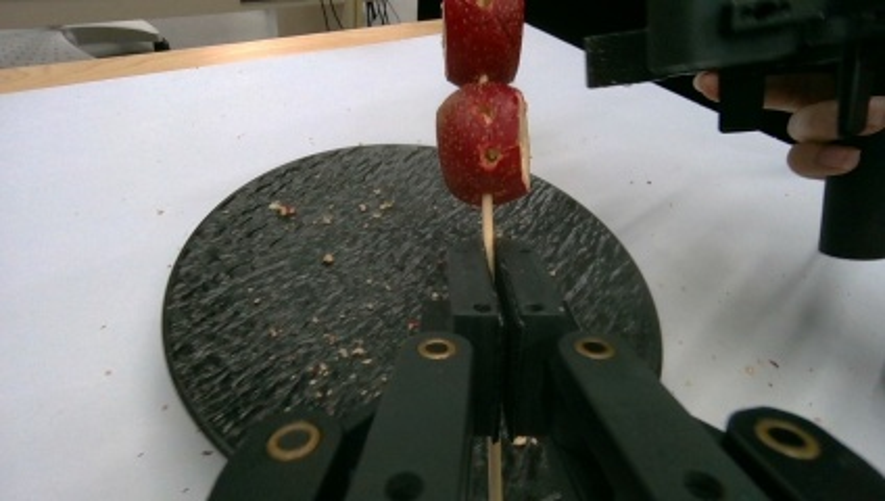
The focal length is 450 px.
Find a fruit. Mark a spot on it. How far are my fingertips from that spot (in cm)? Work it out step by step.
Where the fingertips would meet: at (481, 280), depth ≈ 11.4 cm
Fruit: at (481, 113), depth ≈ 9.8 cm
Ahead = object depth − fingertip depth = 9.8 − 11.4 = -1.6 cm
Right of the fingertips ≈ -0.1 cm
Down from the fingertips ≈ -3.7 cm
Total distance = √(ahead² + right² + down²) = √((-1.6)² + (-0.1)² + (-3.7)²) = 4.0 cm
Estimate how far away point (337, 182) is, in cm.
25.0
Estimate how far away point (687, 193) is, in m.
0.325
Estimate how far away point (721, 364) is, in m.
0.214
